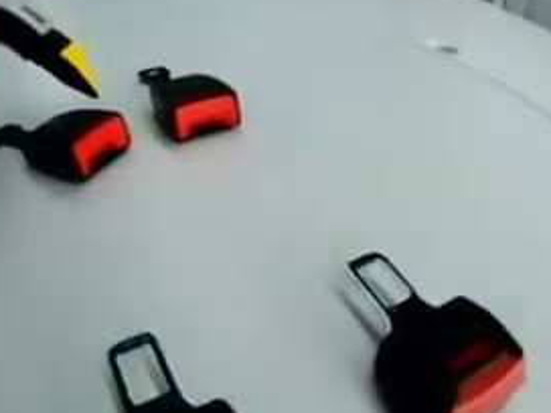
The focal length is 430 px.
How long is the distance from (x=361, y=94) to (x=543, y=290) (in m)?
0.221

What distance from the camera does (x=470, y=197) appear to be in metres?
0.251

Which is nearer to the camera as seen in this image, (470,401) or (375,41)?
(470,401)

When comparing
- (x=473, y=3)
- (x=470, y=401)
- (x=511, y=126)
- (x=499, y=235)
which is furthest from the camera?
(x=473, y=3)

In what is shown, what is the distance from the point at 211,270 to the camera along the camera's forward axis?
0.640ft

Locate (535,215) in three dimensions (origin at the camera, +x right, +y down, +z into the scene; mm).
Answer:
(172, -5, 244)

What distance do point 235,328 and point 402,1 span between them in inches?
30.95

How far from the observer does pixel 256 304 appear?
180 mm

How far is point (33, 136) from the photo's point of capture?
259mm

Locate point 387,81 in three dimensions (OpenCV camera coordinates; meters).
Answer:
(0.109, -0.120, 0.386)

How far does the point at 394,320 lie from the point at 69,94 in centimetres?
36.1

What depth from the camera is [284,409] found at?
0.142 metres

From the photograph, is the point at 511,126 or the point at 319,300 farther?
the point at 511,126

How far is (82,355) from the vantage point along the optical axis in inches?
6.10

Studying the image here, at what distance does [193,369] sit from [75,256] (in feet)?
0.307

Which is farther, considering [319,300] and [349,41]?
[349,41]

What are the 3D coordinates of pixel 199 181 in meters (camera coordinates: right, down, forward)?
(-0.044, -0.015, 0.250)

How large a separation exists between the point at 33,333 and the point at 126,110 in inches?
8.62

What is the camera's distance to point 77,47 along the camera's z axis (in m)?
0.283

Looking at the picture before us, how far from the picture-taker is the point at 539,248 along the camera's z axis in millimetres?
220

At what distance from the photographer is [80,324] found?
0.550 ft

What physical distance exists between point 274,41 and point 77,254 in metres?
0.362

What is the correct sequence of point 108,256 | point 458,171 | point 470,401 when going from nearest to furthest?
point 470,401 → point 108,256 → point 458,171
